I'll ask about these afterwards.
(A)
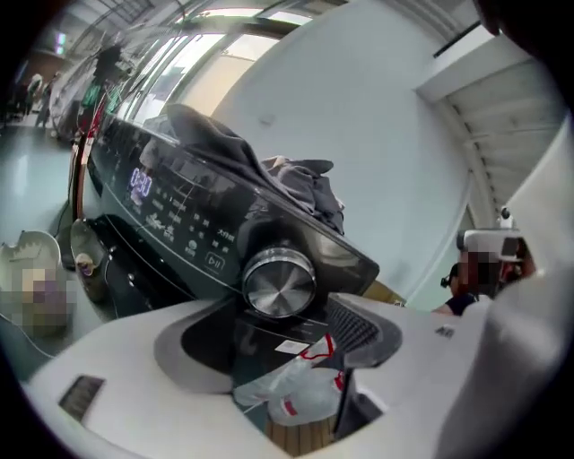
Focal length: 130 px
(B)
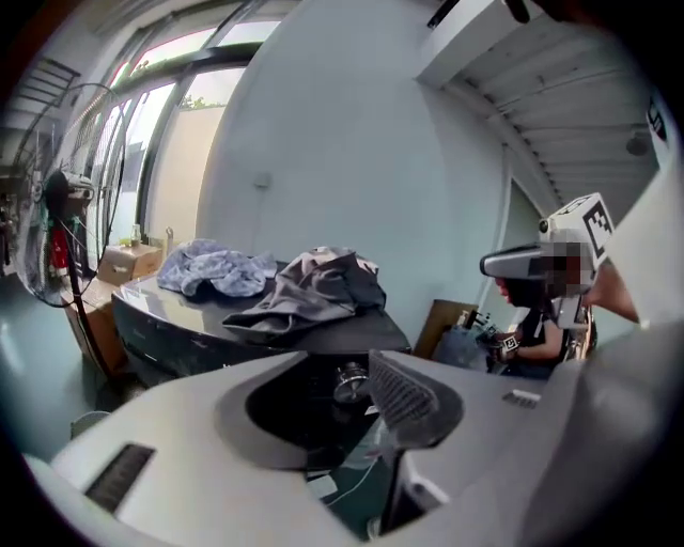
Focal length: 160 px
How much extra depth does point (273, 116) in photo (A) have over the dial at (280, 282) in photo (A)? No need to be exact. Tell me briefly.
About 25 inches.
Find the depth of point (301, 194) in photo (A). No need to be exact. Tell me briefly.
Approximately 10 inches.
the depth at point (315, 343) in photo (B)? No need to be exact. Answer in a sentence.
Its depth is about 9 inches.
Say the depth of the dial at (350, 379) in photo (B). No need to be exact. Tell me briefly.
Close to 8 inches.
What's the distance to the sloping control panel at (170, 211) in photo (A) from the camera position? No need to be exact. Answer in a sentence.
I'd say 4 inches.
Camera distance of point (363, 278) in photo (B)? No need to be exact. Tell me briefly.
Somewhere near 16 inches.
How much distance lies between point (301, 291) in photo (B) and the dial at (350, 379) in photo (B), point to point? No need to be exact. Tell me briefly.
Roughly 8 inches in a straight line.
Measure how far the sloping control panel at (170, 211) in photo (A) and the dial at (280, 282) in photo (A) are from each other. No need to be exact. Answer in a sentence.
That's roughly 5 inches.
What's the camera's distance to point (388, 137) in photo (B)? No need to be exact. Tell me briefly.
31 inches from the camera.
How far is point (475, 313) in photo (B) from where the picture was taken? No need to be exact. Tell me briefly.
Maybe 45 inches.
